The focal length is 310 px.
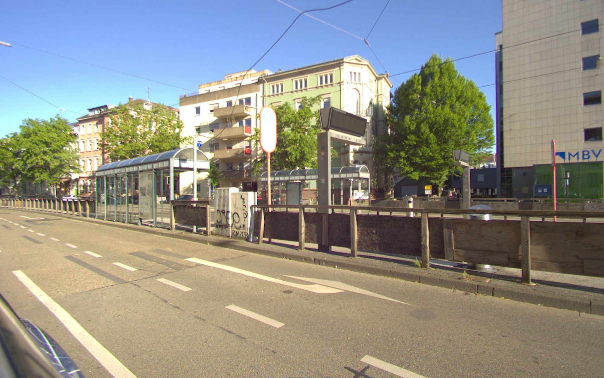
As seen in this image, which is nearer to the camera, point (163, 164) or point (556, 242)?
point (556, 242)

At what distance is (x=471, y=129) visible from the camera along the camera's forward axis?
29.6 metres

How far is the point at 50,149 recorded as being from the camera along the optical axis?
53.3 meters

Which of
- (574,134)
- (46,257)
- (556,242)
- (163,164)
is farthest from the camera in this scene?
(574,134)

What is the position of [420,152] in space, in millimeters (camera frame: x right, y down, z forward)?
(11176, -3138, 28527)

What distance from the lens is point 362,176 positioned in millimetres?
18662

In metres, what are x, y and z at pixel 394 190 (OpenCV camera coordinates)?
(15.80, 0.42, 51.00)

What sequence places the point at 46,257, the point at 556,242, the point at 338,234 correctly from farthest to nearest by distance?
the point at 46,257 → the point at 338,234 → the point at 556,242

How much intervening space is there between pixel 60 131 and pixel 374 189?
56557 millimetres

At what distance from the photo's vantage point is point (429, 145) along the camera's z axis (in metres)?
28.4

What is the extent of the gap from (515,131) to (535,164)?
625 centimetres

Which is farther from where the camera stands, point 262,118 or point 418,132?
point 418,132

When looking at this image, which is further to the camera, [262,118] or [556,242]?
[262,118]

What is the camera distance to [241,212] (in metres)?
8.80

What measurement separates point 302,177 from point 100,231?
11.9m

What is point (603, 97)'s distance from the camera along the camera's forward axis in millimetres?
28690

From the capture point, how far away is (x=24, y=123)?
53.1 meters

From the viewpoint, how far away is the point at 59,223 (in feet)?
54.5

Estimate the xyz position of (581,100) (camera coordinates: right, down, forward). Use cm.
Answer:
(2685, -801, 2966)

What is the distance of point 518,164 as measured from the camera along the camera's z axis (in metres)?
32.8

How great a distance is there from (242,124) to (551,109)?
3530cm

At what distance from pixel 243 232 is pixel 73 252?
4.31 meters

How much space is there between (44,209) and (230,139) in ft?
73.7
